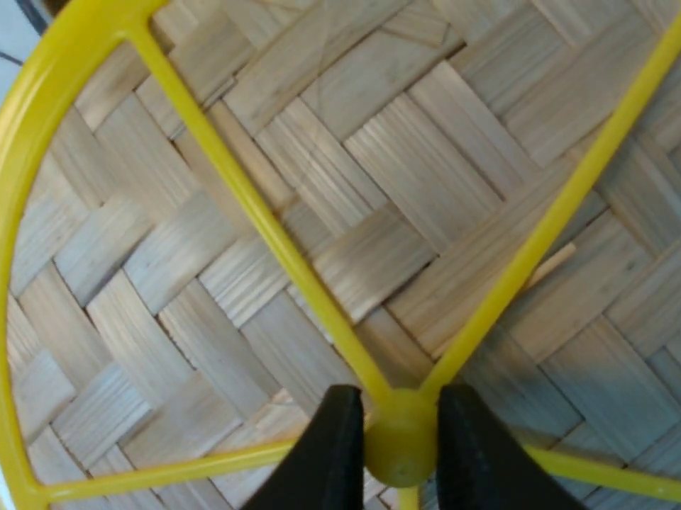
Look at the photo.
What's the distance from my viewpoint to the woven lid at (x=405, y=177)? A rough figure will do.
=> 0.14 metres
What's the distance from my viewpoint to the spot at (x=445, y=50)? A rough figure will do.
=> 0.14 metres
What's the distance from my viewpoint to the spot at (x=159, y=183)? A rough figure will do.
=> 0.15 metres
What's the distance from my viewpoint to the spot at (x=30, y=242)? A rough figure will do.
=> 0.16 metres
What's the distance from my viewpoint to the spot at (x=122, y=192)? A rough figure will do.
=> 0.15 metres
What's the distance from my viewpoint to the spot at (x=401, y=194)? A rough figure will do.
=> 0.14 metres
